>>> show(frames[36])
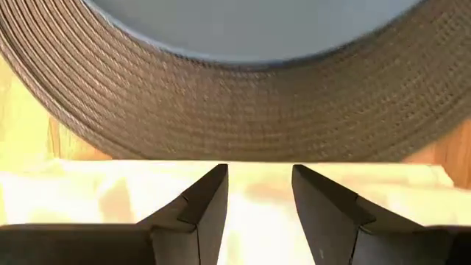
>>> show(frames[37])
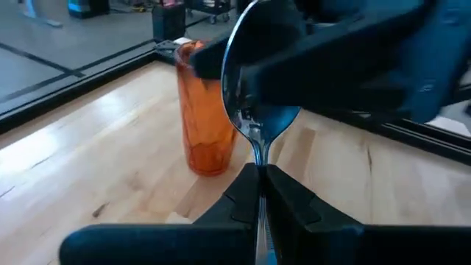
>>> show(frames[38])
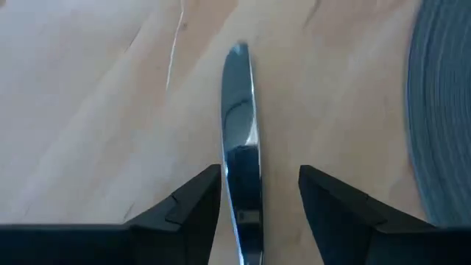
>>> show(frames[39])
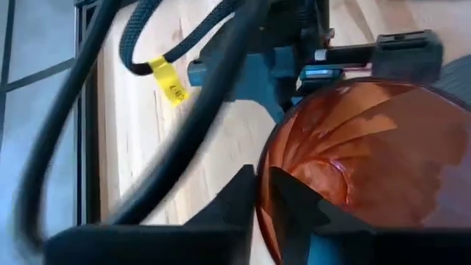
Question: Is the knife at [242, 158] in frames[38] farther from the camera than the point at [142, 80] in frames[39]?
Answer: no

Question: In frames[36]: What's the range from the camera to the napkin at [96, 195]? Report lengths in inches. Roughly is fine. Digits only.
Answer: 6

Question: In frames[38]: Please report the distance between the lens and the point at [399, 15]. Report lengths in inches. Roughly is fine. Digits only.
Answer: 6

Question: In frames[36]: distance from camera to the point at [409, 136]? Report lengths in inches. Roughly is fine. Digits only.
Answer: 6

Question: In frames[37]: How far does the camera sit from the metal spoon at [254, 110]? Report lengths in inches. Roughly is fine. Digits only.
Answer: 4

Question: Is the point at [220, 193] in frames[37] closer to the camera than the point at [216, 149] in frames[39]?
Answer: no

